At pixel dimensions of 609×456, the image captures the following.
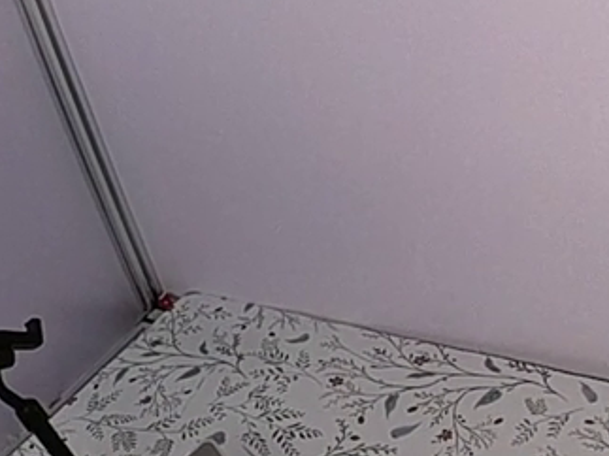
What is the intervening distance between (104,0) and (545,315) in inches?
22.88

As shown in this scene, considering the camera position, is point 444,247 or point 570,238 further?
point 444,247

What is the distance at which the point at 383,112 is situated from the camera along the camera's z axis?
1.908 ft

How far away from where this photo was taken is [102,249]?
858 millimetres

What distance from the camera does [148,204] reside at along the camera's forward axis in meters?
0.837

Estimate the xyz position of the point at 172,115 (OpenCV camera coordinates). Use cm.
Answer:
(-15.1, -13.0, 72.4)

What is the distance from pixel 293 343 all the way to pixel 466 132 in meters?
0.328

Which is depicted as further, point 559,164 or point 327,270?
point 327,270

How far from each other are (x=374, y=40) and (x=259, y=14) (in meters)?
0.119

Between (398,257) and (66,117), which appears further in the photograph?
(66,117)

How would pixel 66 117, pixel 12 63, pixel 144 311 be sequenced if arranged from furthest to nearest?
pixel 144 311 → pixel 66 117 → pixel 12 63

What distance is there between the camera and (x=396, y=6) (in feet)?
1.698

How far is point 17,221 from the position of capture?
74.1 cm

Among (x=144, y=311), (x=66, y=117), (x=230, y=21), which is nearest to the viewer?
(x=230, y=21)

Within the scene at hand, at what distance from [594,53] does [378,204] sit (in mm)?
266

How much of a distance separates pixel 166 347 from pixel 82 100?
1.104 feet

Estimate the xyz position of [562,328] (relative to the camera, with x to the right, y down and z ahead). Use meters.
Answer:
(0.256, 0.095, 0.595)

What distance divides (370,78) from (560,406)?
0.353 metres

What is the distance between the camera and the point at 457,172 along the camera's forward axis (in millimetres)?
573

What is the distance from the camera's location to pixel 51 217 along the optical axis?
78.5 centimetres

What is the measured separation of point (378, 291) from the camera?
0.700 m

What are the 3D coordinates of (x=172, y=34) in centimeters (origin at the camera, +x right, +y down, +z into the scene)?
(-13.8, -20.8, 65.8)

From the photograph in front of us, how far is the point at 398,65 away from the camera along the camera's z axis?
0.547 m
